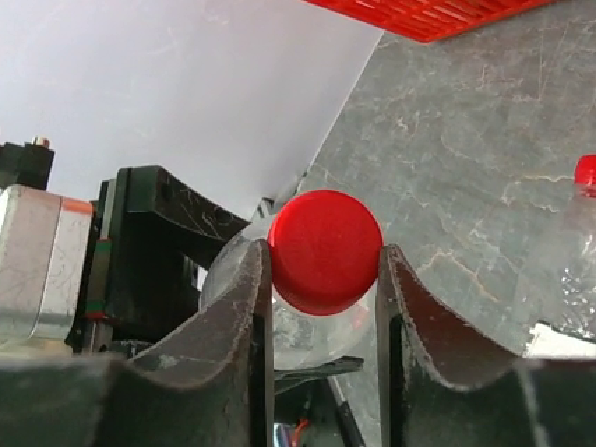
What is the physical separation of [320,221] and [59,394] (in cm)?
10.7

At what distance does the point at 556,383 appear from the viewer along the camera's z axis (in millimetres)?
35

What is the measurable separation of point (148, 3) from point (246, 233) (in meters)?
0.471

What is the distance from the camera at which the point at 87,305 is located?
203 millimetres

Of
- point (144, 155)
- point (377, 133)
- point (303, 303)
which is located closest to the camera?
point (303, 303)

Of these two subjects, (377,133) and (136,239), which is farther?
(377,133)

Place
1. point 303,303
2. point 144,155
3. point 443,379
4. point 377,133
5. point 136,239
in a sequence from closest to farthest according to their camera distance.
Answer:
point 443,379, point 303,303, point 136,239, point 377,133, point 144,155

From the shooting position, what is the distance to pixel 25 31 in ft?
1.973

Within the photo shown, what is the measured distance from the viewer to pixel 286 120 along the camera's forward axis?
0.741m

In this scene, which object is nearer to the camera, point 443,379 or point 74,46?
point 443,379

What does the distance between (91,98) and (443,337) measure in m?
0.657

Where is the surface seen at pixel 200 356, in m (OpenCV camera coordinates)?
(-0.014, 0.019, 0.080)

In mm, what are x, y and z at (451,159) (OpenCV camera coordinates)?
(134, -55, 467)

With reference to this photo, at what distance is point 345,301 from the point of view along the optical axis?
136 millimetres

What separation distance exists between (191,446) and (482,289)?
38.1 centimetres

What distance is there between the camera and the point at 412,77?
54.8 cm

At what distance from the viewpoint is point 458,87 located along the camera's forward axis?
1.576 ft

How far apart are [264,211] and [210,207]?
54.2 cm

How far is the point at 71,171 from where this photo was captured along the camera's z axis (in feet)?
2.315

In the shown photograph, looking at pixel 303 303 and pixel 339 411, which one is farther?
pixel 339 411

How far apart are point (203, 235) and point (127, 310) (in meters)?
0.044

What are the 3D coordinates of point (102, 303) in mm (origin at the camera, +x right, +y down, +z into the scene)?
(-70, 29, 203)

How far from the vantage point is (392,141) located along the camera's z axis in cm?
55.1
